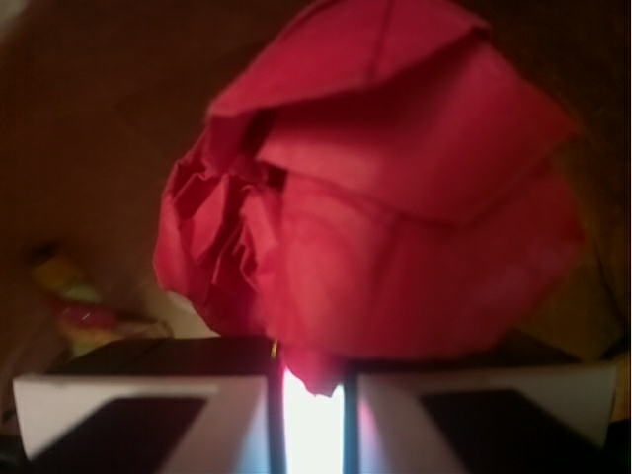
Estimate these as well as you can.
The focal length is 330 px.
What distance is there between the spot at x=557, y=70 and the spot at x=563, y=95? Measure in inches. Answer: Roughly 0.5 in.
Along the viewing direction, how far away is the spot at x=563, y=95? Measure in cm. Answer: The camera is 13.2 cm from the spot at x=563, y=95.
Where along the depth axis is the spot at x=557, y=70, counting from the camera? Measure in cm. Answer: 13.3 cm.
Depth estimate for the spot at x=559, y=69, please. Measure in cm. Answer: It's 13.3 cm away.
